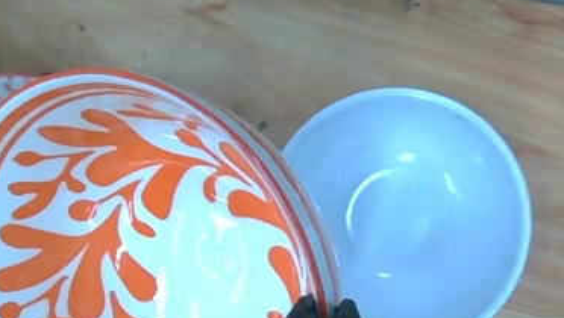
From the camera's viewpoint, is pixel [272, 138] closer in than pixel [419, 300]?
No
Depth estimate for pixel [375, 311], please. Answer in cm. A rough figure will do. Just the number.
30
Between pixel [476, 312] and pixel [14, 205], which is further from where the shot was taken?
pixel [476, 312]
